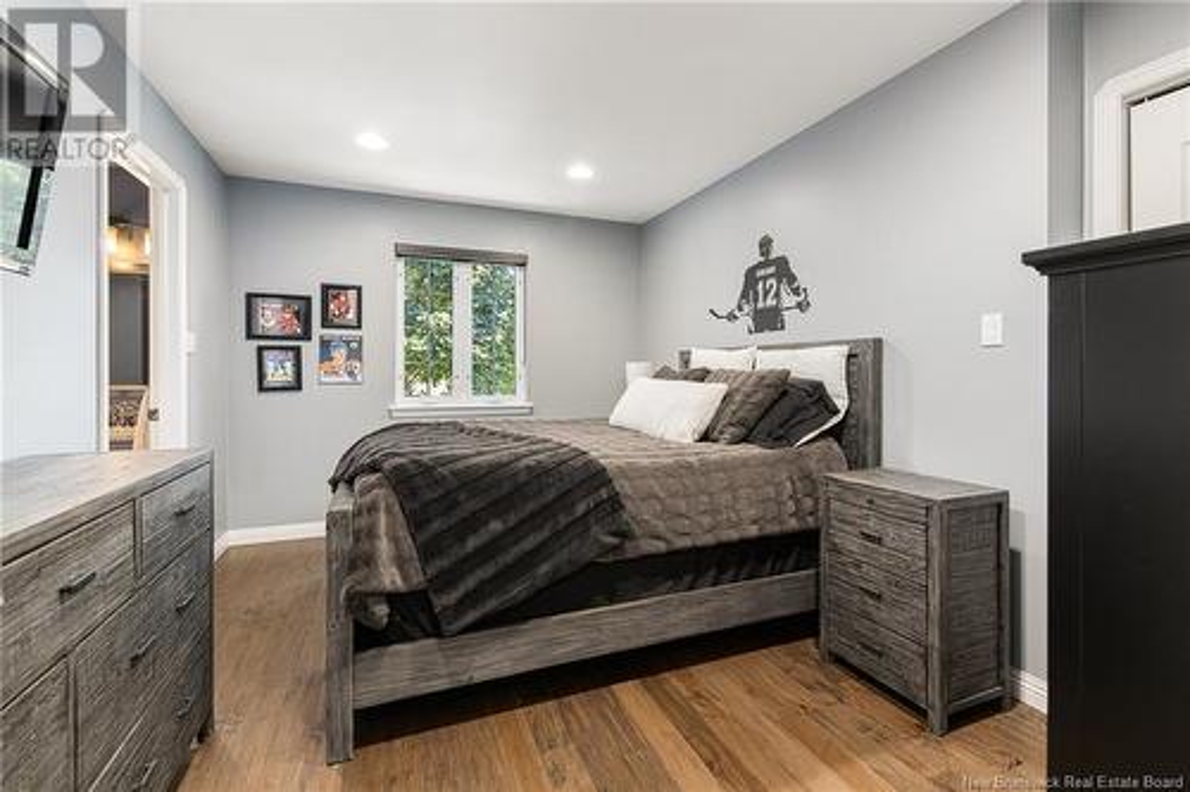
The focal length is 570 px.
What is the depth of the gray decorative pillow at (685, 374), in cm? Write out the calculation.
Endpoints: (654, 371), (708, 376)
Real span ≈ 31.6 cm
Apparent span = √((708 − 654)² + (376 − 371)²) = 54 px
Depth = focal length × real span / apparent span = 570 × 31.6 / 54 = 333.6 cm
